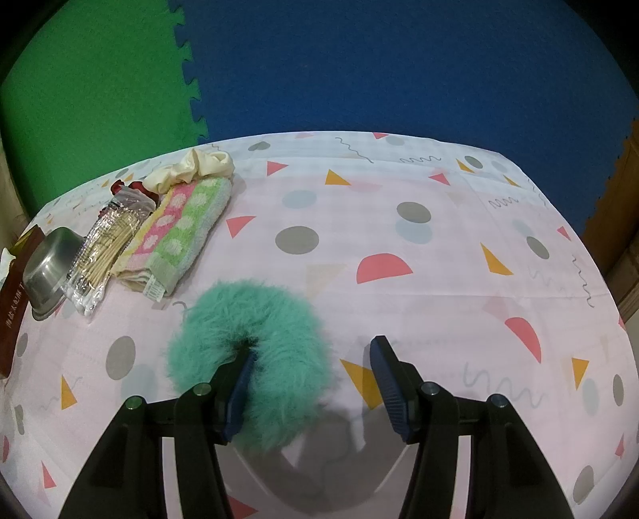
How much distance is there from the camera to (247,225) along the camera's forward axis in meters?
0.188

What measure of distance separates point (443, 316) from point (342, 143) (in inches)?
10.21

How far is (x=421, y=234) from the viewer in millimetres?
175

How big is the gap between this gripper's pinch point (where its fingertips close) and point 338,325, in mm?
15

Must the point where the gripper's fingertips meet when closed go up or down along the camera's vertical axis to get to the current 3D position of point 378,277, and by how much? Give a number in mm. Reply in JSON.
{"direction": "up", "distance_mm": 35}

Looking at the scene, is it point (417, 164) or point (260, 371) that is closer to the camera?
point (260, 371)

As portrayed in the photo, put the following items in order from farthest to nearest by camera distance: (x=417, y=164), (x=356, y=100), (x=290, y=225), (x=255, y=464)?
(x=356, y=100) → (x=417, y=164) → (x=290, y=225) → (x=255, y=464)

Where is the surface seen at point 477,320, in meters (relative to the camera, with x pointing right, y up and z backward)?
(0.099, -0.028, -0.125)

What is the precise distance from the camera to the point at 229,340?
0.110m

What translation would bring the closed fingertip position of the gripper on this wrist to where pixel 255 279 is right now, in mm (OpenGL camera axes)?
(-39, 34, -23)

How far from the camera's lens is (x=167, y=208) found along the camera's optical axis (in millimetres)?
172

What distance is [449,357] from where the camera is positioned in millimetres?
113

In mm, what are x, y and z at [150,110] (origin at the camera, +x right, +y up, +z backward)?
(-287, 288, -281)

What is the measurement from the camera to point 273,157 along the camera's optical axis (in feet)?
0.876

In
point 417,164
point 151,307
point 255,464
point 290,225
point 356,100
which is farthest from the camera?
point 356,100

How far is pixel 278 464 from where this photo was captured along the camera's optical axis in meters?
0.084

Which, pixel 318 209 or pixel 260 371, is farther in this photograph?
pixel 318 209

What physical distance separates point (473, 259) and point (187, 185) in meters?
0.245

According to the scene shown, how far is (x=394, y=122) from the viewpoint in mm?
308

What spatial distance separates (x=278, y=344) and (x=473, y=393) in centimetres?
10.5

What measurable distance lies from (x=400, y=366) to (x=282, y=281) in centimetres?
8.9

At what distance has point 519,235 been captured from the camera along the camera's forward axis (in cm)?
17.6

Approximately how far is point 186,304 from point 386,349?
4.75 inches

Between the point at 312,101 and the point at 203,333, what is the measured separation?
1.123 ft

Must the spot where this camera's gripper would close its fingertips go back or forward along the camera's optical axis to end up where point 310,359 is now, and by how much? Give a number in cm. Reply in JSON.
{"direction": "back", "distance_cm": 2.2}

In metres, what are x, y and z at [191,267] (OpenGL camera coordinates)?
(-0.090, 0.006, -0.161)

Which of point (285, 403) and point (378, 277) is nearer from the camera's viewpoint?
point (285, 403)
